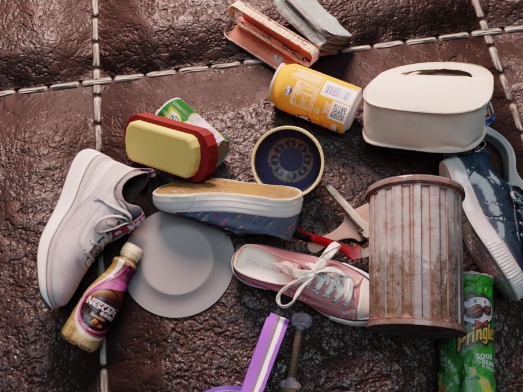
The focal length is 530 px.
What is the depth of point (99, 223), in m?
0.75
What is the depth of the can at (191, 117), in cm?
86.9
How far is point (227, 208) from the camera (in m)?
0.78
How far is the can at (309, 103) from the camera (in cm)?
87.4
